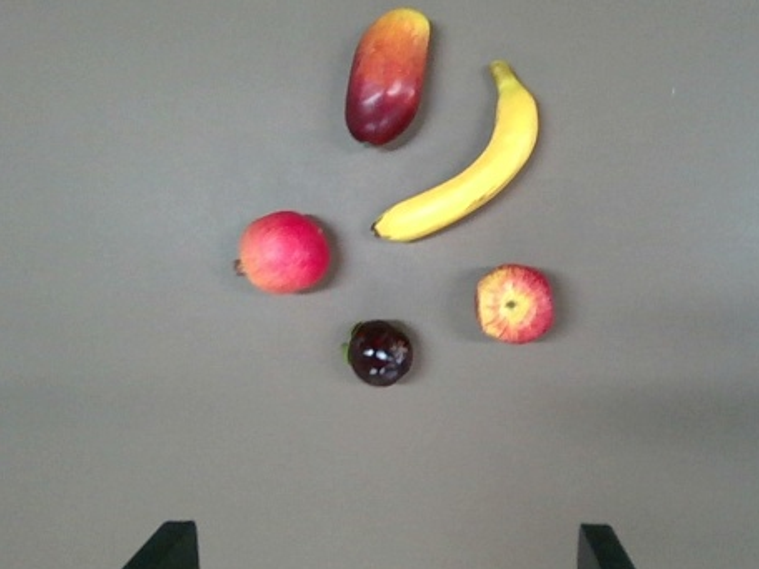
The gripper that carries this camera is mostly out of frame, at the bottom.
**Question:** Move the jaws to point at the banana: how far each way? Give it in cm. Round it.
**Answer:** 1 right, 12 up

**Question:** tool tip to the small dark round fruit, distance please
Give it in cm. Round it. Leave out the unit.
**Answer:** 41

**Question:** Please estimate how far the banana lies ahead of the gripper tips along its pointing axis. Give it in cm. Round it. Leave out the unit.
**Answer:** 42

